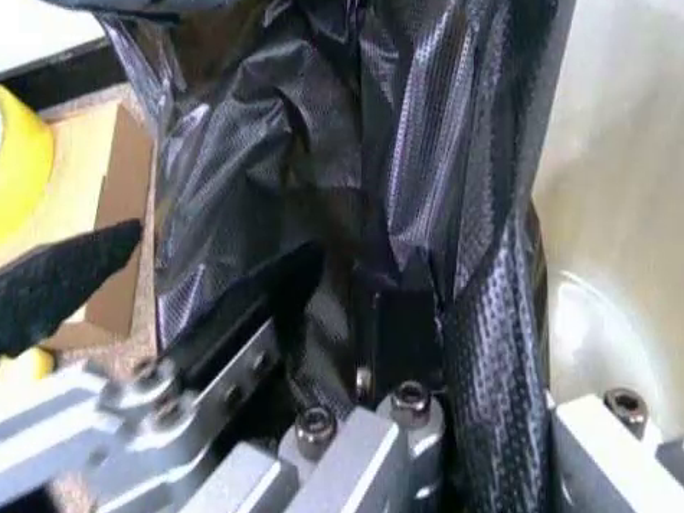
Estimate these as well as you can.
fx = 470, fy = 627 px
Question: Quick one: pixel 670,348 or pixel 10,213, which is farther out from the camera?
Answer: It would be pixel 10,213.

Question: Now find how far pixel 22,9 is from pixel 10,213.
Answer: About 22.0 cm.

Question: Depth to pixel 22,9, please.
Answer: About 58.7 cm from the camera.

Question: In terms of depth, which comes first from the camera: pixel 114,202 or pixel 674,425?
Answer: That would be pixel 674,425.

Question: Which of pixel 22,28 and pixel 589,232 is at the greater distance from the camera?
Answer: Pixel 22,28, by depth.

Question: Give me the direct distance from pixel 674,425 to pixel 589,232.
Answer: Approximately 12.6 cm.

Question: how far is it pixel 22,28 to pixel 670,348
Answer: They're about 73.7 cm apart.

